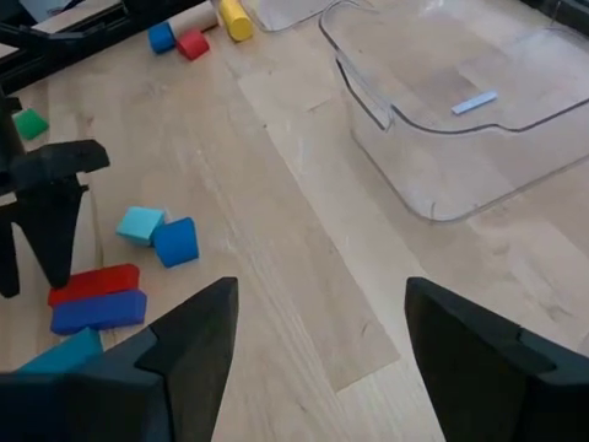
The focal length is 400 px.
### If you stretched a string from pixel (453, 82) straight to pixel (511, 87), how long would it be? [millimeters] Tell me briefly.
The 3D distance between pixel (453, 82) and pixel (511, 87) comes to 49 millimeters.

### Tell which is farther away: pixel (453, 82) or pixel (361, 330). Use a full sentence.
From the camera's viewpoint, the farther of pixel (453, 82) and pixel (361, 330) is pixel (453, 82).

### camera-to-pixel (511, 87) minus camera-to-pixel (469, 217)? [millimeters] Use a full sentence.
How much farther pixel (511, 87) is than pixel (469, 217) from the camera: 60 millimeters.

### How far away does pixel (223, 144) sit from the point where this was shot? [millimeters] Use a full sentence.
The distance from the camera to pixel (223, 144) comes out to 405 millimeters.

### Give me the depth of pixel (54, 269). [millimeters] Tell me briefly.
Pixel (54, 269) sits 290 millimeters from the camera.

